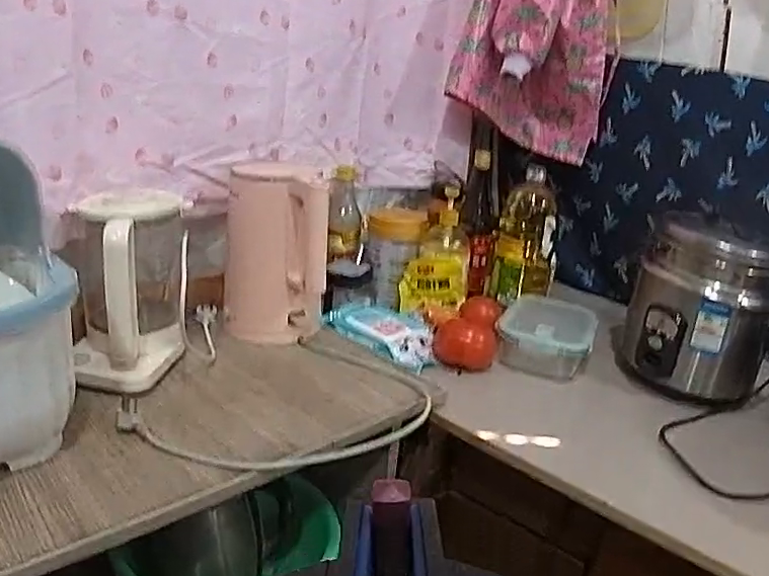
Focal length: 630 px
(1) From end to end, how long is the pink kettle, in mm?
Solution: 255 millimeters
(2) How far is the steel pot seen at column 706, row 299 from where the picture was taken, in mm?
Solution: 810 millimeters
